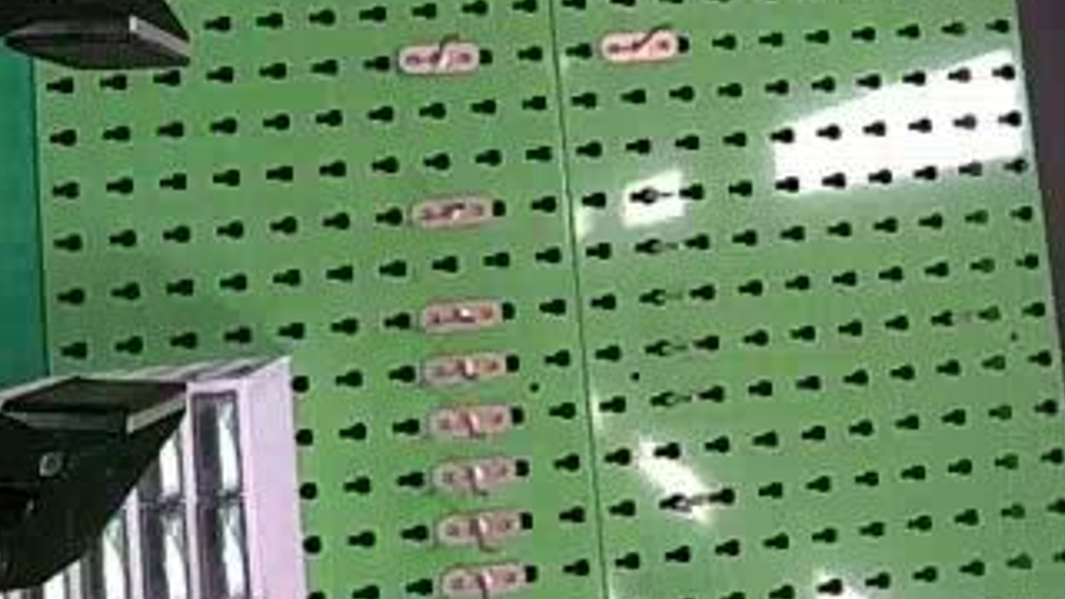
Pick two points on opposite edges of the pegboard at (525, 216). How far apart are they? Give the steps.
Physical size ~ 98.6 cm
Edges: (44, 216), (1040, 216)
Size in pixels = 1040 - 44 = 996 px
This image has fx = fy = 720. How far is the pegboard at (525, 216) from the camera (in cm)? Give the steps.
Depth = focal length * physical size / size in pixels = 720 * 98.6 / 996 = 71.3 cm
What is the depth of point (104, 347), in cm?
65.7
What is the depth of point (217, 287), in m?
0.668
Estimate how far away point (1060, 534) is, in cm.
71.5
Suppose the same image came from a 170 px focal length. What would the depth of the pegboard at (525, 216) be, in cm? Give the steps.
Depth = focal length * physical size / size in pixels = 170 * 98.6 / 996 = 16.8 cm
